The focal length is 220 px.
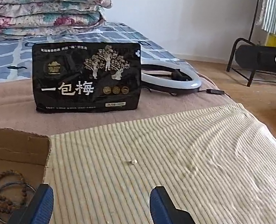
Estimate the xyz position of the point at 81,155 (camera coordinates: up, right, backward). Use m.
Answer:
(-0.073, -0.095, -0.358)

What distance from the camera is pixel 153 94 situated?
23.57 inches

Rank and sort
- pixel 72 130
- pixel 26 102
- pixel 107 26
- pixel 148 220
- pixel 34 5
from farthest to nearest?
pixel 107 26
pixel 34 5
pixel 26 102
pixel 72 130
pixel 148 220

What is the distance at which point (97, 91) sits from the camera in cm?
46.8

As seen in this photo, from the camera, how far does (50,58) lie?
419 millimetres

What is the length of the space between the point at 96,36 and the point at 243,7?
1795mm

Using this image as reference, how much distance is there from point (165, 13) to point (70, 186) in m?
1.80

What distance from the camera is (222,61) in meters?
2.29

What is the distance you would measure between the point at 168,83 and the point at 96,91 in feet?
0.70

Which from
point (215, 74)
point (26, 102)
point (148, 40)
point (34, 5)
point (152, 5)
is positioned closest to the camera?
point (26, 102)

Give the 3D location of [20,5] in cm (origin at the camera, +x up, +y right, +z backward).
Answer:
(57.1, -57.1, -91.6)

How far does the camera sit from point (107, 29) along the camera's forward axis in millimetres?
1333

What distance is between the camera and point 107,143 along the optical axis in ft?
1.30

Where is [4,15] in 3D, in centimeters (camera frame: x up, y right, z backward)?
(51.7, -64.7, -89.6)

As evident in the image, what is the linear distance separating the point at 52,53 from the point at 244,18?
2.34m

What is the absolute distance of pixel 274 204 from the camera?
0.33 meters

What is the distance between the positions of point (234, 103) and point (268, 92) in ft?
5.08

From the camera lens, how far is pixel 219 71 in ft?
6.60

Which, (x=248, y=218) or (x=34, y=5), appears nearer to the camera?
(x=248, y=218)

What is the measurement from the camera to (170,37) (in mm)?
1921

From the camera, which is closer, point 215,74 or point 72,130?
point 72,130

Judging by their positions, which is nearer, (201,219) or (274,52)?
(274,52)

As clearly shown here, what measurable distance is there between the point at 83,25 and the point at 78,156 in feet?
3.18
